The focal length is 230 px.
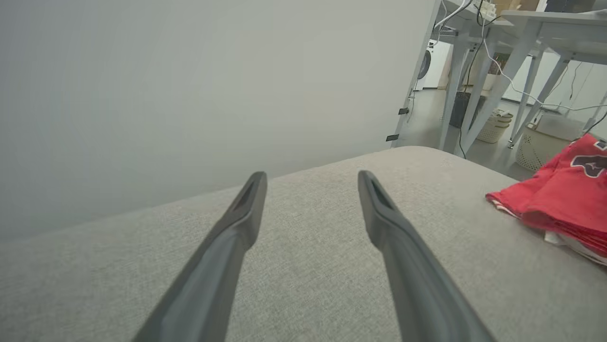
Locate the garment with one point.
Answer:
(564, 200)

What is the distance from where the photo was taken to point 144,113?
38.7 centimetres

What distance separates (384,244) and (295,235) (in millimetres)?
159

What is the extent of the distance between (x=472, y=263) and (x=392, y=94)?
590mm

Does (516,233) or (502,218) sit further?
(502,218)

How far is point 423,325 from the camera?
53 millimetres

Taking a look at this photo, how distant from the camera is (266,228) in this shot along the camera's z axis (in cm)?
23.2

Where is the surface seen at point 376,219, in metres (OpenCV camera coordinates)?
(0.026, 0.020, 0.082)

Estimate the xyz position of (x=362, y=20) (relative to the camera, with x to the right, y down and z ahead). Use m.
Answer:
(0.139, -0.331, 0.534)

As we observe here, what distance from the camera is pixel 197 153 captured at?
1.519 ft

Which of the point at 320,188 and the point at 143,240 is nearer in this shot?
the point at 143,240

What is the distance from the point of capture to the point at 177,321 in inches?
1.99

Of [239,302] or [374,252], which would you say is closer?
[239,302]

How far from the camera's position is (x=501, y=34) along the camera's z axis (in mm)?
1004

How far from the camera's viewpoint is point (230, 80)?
438 mm

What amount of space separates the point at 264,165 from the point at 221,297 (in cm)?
50.9

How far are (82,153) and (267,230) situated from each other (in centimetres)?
35.5

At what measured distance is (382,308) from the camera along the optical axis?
0.17 metres
